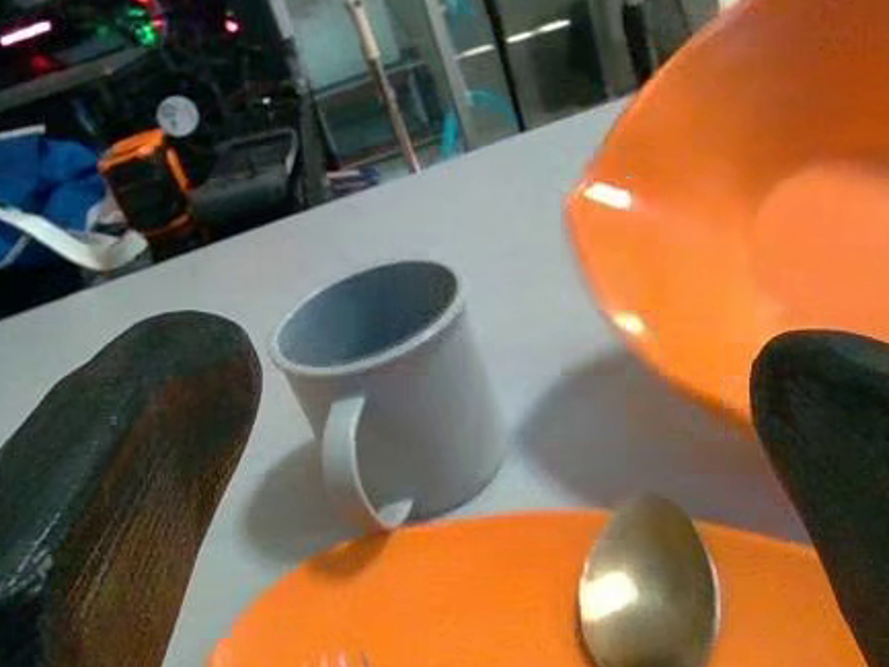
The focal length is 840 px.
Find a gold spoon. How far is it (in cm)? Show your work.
Pixel: (649, 579)
Opposite edges: (582, 633), (715, 633)
Span in the image = 715 - 582 = 133 px
Physical span ≈ 3.9 cm
Distance = focal length * physical span / span in the image = 840 * 3.9 / 133 = 24.6 cm
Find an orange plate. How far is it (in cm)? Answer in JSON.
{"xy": [855, 154], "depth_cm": 34.3}
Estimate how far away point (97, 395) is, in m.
0.072
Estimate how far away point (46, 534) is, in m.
0.059
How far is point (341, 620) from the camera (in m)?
0.293
